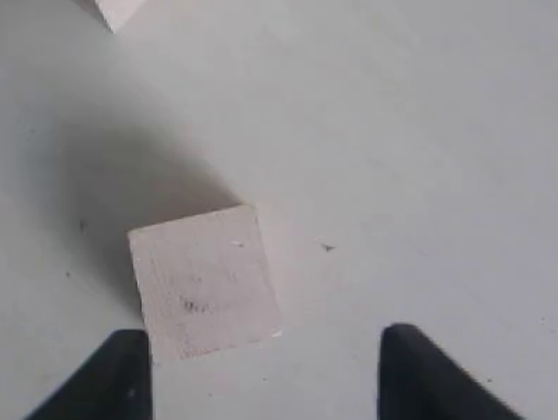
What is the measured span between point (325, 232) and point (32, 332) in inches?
4.20

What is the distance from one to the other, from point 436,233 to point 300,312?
0.06 meters

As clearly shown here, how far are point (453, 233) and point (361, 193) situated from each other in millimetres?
36

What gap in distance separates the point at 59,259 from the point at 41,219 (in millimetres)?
15

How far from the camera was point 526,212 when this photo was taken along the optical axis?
25.1cm

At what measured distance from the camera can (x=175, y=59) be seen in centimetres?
24.5

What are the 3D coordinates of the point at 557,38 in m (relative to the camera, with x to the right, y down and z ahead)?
(0.102, -0.063, 0.256)

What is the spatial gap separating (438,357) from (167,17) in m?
0.18

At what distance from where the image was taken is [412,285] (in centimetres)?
24.7

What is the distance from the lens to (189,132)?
244 mm

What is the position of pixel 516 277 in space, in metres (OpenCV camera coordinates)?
(0.084, 0.024, 0.249)

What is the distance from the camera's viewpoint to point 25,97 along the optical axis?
241 mm

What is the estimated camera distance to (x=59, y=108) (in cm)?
24.1

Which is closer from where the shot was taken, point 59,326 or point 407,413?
point 407,413

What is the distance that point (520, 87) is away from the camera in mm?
254

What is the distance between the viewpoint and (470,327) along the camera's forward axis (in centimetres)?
24.7

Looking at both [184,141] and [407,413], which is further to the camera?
[184,141]

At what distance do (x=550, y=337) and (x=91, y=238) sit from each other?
16.4cm

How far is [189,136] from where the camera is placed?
0.800ft

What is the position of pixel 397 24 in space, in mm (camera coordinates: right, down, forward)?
(43, -68, 252)

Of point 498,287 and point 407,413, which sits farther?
point 498,287
